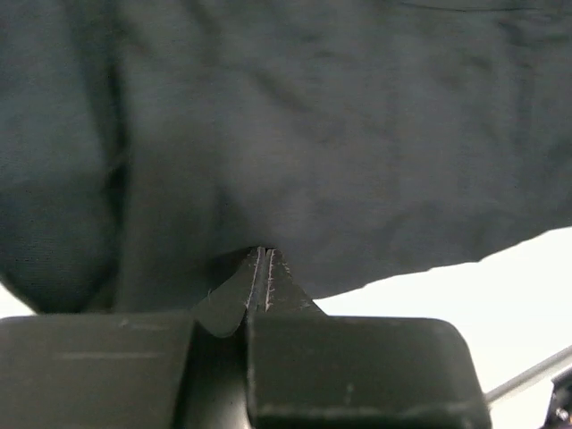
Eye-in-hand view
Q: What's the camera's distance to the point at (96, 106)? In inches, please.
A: 5.0 inches
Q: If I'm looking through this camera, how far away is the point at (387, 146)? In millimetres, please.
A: 172 millimetres
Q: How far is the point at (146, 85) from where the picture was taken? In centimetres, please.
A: 12.5 centimetres
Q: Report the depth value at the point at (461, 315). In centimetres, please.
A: 29.4 centimetres
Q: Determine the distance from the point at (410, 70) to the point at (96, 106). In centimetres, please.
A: 13.9 centimetres
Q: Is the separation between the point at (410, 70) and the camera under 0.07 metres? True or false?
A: False
